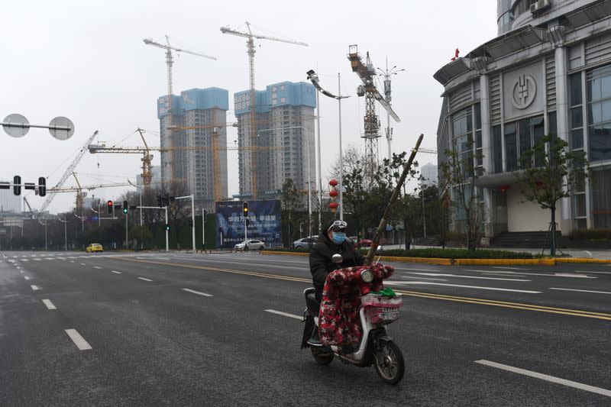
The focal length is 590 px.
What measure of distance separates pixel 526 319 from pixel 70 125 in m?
17.7

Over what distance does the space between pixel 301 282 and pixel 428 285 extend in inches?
155

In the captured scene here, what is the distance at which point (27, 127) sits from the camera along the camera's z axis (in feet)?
71.4

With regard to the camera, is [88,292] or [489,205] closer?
[88,292]

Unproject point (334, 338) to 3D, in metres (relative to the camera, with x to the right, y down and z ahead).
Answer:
(0.29, 1.37, 6.00)

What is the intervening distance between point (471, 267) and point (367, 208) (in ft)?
41.7

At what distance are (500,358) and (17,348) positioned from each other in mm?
6556

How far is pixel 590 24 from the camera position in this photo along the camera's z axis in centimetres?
3306

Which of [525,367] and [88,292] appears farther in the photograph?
[88,292]

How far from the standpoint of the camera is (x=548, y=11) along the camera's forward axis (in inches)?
1443

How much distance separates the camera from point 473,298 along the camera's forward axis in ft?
41.3

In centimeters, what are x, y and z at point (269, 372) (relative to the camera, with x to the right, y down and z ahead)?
(-40, 184, 646)

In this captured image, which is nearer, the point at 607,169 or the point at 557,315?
the point at 557,315

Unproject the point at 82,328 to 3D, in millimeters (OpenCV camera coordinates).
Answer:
(-3774, 2123, 10047)

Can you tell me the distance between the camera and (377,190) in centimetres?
3622

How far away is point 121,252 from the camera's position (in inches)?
3130

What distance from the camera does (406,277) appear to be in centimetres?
1881

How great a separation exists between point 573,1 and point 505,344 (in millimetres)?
33463

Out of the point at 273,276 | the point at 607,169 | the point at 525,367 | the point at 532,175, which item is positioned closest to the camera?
the point at 525,367

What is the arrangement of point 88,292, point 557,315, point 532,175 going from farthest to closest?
1. point 532,175
2. point 88,292
3. point 557,315

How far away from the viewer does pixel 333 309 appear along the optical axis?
600cm

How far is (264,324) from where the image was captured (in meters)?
9.80

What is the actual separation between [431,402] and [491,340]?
9.86ft
